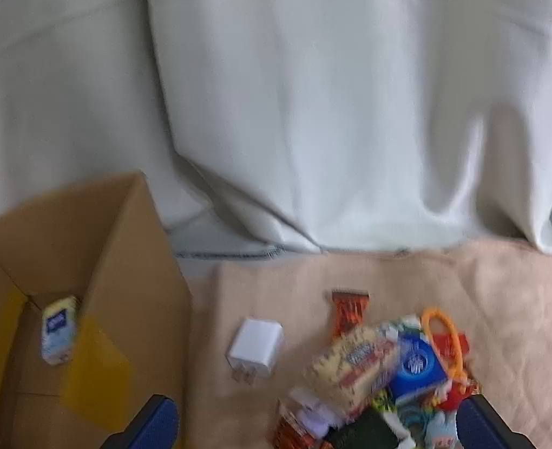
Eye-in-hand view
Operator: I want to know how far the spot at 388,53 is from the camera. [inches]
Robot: roughly 9.8 in
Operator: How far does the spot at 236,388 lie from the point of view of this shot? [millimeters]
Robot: roughly 249 mm
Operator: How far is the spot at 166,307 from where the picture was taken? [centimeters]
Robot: roughly 25.3 cm
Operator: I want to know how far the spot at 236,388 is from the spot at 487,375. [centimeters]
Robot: roughly 22.3 cm
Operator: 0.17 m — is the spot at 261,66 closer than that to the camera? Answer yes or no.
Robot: no
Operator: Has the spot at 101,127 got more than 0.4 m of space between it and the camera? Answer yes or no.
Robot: no
